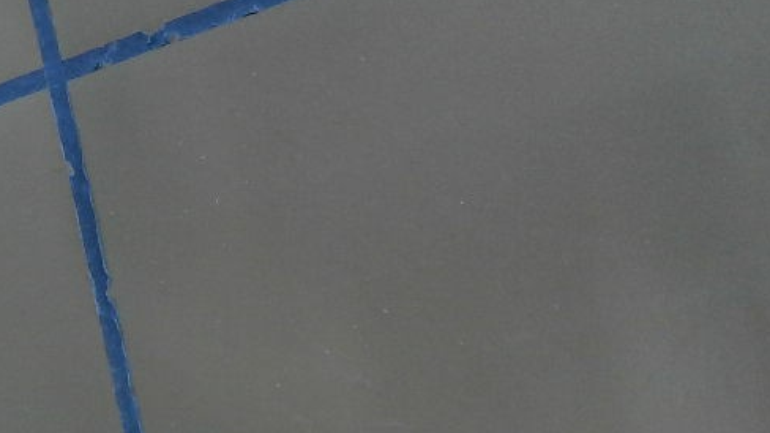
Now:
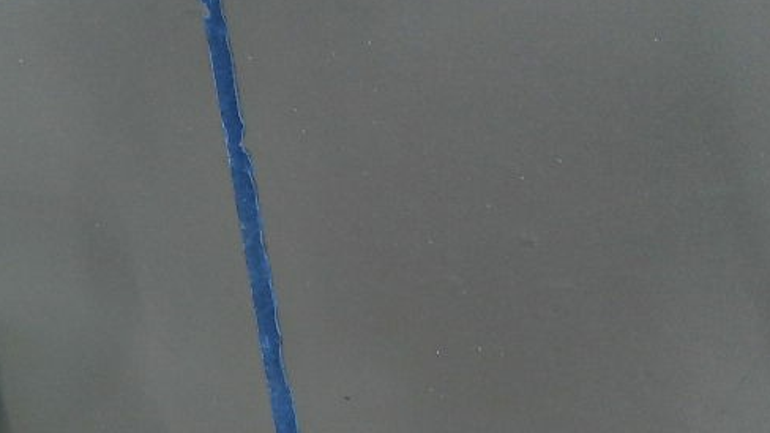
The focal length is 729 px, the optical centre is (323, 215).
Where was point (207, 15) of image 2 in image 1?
[71, 172]
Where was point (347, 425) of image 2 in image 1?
out of view
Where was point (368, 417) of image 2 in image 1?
out of view
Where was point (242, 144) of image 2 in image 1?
[108, 294]
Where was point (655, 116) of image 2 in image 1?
[465, 271]
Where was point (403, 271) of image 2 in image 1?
[256, 411]
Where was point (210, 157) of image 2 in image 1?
[80, 305]
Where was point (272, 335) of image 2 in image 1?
out of view
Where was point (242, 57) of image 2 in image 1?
[104, 213]
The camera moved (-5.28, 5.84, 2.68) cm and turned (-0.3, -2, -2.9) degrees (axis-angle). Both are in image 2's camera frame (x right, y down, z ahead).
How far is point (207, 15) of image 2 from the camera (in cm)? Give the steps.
Match in image 1: (71, 172)
Lens distortion: small
With the camera's turn undone = (71, 172) rotated by (0.3, 2, 2.9) degrees = (102, 157)
Parallax in y = 157 - 15 = 142 px
Pixels from centre = 157 - 215 = -58 px
Depth = (focal length * move down - pixels from centre * move ahead) / parallax = (729 * 5.84 - (-58) * 2.68) / 142 = (4257.36 - (-155.44)) / 142 = 4412.8 / 142 = 31.1 cm
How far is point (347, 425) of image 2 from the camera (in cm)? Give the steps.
Match in image 1: out of view, so can't triangulate
Estimated depth: about 28.9 cm
